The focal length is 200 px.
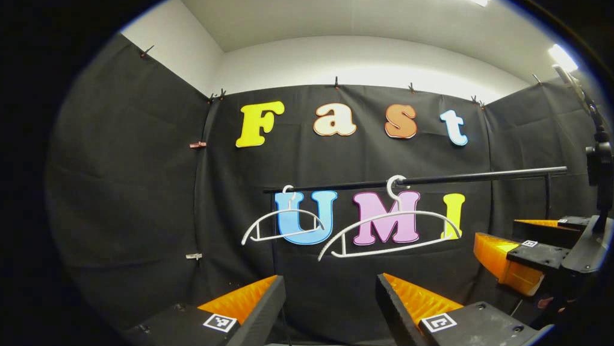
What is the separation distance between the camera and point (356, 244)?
0.842m

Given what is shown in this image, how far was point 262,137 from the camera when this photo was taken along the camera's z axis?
3.373ft

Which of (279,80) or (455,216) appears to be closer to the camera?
(455,216)

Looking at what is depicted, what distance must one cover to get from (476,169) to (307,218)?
39.86 inches

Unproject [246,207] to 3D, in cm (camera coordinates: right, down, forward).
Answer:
(-32.2, 19.6, 96.5)

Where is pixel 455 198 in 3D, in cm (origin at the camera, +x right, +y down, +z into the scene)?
(77.7, 13.7, 78.5)

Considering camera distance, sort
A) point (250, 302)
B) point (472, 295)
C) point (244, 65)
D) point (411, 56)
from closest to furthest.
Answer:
point (250, 302) < point (472, 295) < point (411, 56) < point (244, 65)

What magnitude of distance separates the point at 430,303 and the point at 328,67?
1.451 meters

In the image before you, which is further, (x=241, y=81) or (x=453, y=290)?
(x=241, y=81)

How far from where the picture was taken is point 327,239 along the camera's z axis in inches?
34.05

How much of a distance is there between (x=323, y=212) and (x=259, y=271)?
51.4 cm

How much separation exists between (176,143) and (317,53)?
1.200 meters

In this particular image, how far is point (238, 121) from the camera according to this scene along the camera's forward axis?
1080mm

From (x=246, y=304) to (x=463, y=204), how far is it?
111.1cm

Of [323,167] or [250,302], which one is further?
[323,167]

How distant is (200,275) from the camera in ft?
2.721

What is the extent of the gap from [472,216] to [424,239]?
345 mm

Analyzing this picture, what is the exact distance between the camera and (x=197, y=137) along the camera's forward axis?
1028 millimetres

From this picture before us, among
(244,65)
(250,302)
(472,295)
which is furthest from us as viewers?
(244,65)

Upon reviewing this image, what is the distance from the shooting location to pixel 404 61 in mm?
1072

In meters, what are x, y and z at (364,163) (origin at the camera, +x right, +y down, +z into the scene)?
(0.289, -0.057, 0.941)

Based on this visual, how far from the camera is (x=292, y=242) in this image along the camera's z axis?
34.73 inches

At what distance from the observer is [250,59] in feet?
4.340
